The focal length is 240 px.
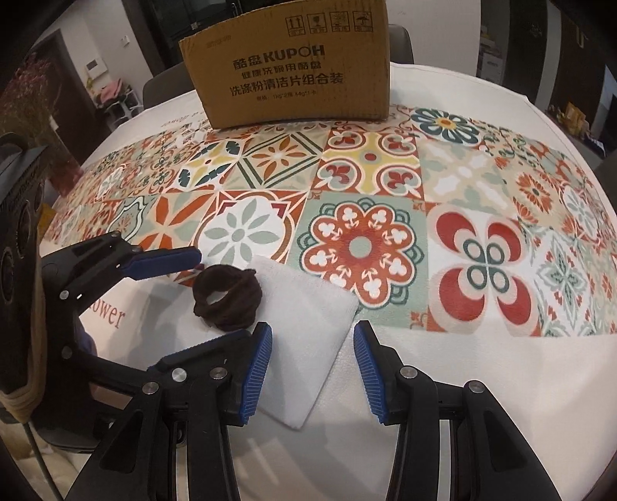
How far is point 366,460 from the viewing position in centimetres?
9.1

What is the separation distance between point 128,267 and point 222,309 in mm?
71

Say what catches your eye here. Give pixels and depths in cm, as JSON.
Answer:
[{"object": "scrunchie", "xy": [227, 297], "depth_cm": 12.6}, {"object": "patterned tile cloth", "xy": [366, 239], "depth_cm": 15.4}]

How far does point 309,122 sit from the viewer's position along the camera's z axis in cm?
24.6

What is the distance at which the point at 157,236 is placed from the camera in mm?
194

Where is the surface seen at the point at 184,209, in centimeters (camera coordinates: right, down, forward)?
(-12.4, -5.4, 20.3)

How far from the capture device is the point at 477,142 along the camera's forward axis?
0.196 m

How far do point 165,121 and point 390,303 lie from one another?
1.960ft

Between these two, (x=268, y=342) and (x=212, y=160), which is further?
(x=212, y=160)

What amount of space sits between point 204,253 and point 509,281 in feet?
0.740

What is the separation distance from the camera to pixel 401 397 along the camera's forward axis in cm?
6.7

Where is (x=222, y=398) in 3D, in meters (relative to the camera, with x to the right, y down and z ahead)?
(-0.030, 0.045, 0.067)

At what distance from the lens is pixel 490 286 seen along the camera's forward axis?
0.404ft

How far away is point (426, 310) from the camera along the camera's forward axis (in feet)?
0.411

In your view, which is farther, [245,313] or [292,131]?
[292,131]

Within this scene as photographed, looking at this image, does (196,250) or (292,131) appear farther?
(292,131)

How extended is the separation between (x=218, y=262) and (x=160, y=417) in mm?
125

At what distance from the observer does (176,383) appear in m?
0.071
